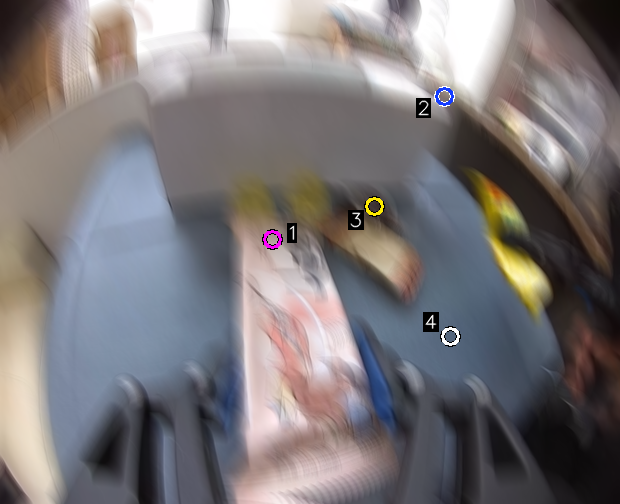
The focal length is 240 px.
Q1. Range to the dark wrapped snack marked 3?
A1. Roughly 20.0 centimetres

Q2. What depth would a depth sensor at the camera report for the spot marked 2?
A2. Roughly 43.5 centimetres

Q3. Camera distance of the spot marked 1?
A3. Roughly 15.3 centimetres

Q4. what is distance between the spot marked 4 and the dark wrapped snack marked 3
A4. Roughly 13.3 centimetres

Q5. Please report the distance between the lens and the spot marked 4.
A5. Roughly 17.2 centimetres

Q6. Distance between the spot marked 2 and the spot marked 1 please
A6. Roughly 65.9 centimetres

